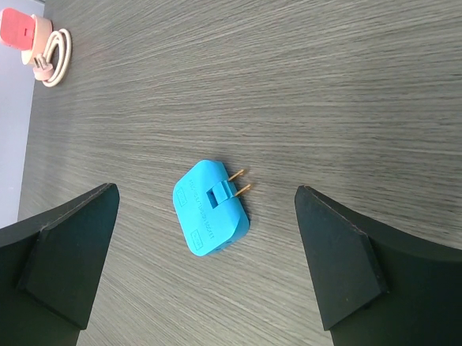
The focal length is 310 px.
<question>side-to-side offset of the blue plug at column 210, row 211 from fingertips</question>
<answer>0.3 centimeters right</answer>
<question>How far past the fingertips, in the pointing direction, is the blue plug at column 210, row 211?</question>
<answer>3.4 centimeters</answer>
